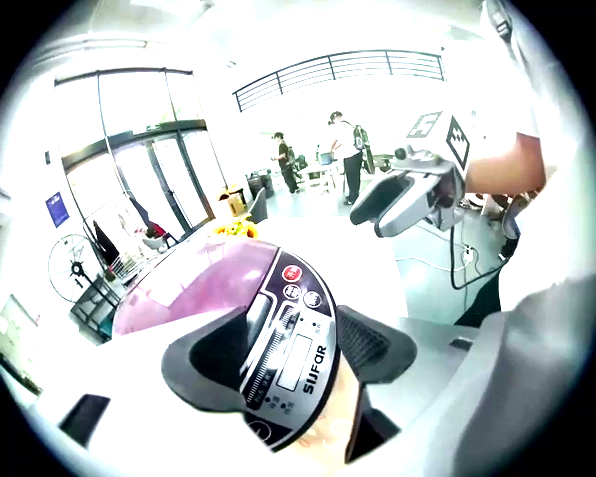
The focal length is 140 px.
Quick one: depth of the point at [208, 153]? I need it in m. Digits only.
3.29
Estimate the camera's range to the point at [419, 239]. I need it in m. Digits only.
1.42
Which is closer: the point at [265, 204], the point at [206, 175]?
point at [265, 204]
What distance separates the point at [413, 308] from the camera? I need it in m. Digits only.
0.87
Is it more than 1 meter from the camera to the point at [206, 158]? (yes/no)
Yes
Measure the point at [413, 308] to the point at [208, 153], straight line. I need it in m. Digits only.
5.18
